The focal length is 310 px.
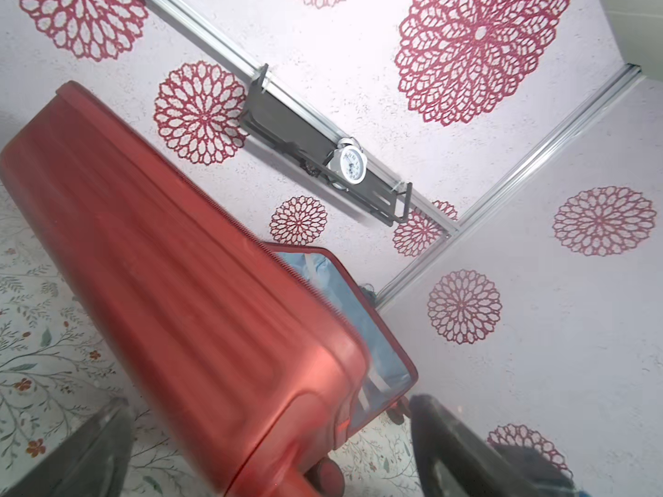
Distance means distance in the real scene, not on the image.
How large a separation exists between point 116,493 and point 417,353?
105.6 cm

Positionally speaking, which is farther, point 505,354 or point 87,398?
point 505,354

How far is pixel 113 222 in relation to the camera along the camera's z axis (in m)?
0.206

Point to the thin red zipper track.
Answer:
(285, 267)

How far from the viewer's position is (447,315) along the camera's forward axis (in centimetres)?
102.6

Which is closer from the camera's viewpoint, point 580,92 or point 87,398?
point 87,398

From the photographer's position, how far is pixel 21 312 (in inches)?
14.76

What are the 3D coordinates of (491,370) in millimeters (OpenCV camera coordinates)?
(405, 297, 905)

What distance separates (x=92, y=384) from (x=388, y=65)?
754 mm

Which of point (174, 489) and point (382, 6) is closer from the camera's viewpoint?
point (174, 489)

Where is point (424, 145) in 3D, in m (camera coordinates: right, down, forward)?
(0.225, -0.244, 0.822)

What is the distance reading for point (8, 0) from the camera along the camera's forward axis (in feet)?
1.245

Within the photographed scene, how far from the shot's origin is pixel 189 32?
493 millimetres

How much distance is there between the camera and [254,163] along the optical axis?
705mm

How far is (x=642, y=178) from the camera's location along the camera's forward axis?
2.640 ft

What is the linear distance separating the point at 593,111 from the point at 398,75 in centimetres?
54.0

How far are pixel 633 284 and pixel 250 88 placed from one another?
2.855 feet

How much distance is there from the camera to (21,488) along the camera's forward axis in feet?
0.177
